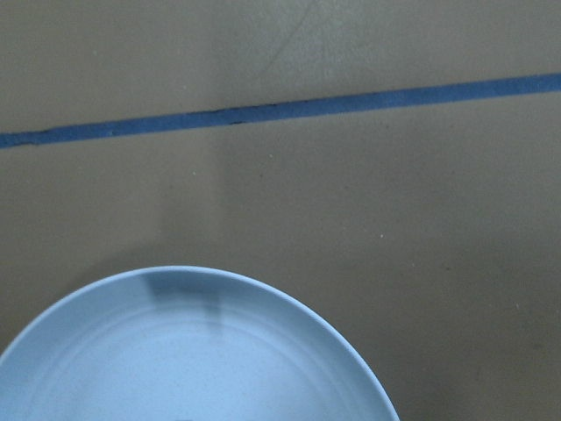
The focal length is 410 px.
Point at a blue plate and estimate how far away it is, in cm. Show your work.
Location: (172, 342)
Edge pixels: (12, 343), (347, 343)
Span in the image = 347 - 12 = 335 px
Actual span ≈ 17.2 cm
Depth = focal length * actual span / span in the image = 410 * 17.2 / 335 = 21.1 cm
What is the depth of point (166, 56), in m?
0.245
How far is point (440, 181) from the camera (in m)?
0.223
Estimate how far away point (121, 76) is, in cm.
24.7
